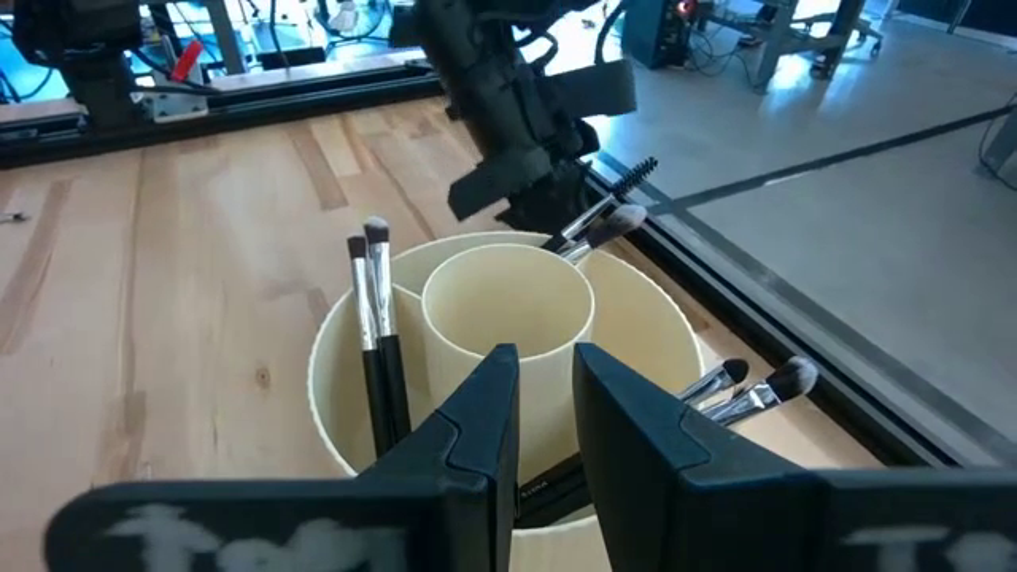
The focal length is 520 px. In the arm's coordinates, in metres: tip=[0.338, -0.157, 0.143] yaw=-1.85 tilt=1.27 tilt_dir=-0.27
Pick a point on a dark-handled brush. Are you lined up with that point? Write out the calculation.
Dark-handled brush: pixel (383, 301)
Spot straight below the gripper: (545, 533)
Error right in the picture ≈ -0.064 m
Error up in the picture ≈ 0.092 m
Picture right, in the arm's axes = (cos(yaw), sin(yaw)) = (cos(-1.85), sin(-1.85)) = (-0.276, -0.961)
Picture up, in the arm's axes = (-sin(yaw), cos(yaw)) = (0.961, -0.276)
Move = error right × picture right + error up × picture up = -0.064 × (-0.276, -0.961) + 0.092 × (0.961, -0.276) = (0.106, 0.036) m
New position = tip + move = (0.338, -0.157) + (0.106, 0.036) = (0.444, -0.121) m
Distance to move = √(0.106² + 0.036²) = 0.112 m
Lined up (within 0.02 m)? 0.112 ≥ 0.02, so no
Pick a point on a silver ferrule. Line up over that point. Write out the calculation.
Silver ferrule: pixel (375, 248)
Spot straight below the gripper: (545, 533)
Error right in the picture ≈ -0.069 m
Error up in the picture ≈ 0.112 m
Picture right, in the arm's axes = (cos(yaw), sin(yaw)) = (cos(-1.85), sin(-1.85)) = (-0.276, -0.961)
Picture up, in the arm's axes = (-sin(yaw), cos(yaw)) = (0.961, -0.276)
Move = error right × picture right + error up × picture up = -0.069 × (-0.276, -0.961) + 0.112 × (0.961, -0.276) = (0.127, 0.035) m
New position = tip + move = (0.338, -0.157) + (0.127, 0.035) = (0.465, -0.122) m
Distance to move = √(0.127² + 0.035²) = 0.132 m
Lined up to begin with (within 0.02 m)? 0.132 ≥ 0.02, so no
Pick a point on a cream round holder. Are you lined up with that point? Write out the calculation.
Cream round holder: pixel (641, 328)
Spot straight below the gripper: (545, 533)
Error right in the picture ≈ 0.048 m
Error up in the picture ≈ 0.095 m
Picture right, in the arm's axes = (cos(yaw), sin(yaw)) = (cos(-1.85), sin(-1.85)) = (-0.276, -0.961)
Picture up, in the arm's axes = (-sin(yaw), cos(yaw)) = (0.961, -0.276)
Move = error right × picture right + error up × picture up = 0.048 × (-0.276, -0.961) + 0.095 × (0.961, -0.276) = (0.078, -0.072) m
New position = tip + move = (0.338, -0.157) + (0.078, -0.072) = (0.416, -0.229) m
Distance to move = √(0.078² + (-0.072)²) = 0.106 m
Lined up (within 0.02 m)? 0.106 ≥ 0.02, so no
